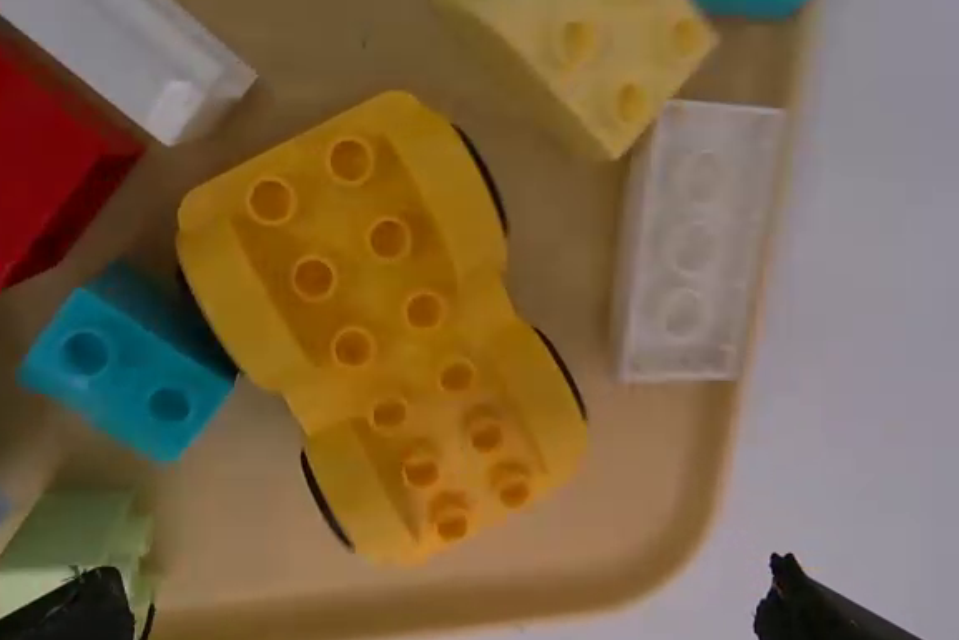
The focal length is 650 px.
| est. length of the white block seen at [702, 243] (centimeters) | 7 |
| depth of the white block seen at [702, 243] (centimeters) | 15 |
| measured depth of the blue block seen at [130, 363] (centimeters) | 12 |
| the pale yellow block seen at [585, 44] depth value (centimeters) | 12 |
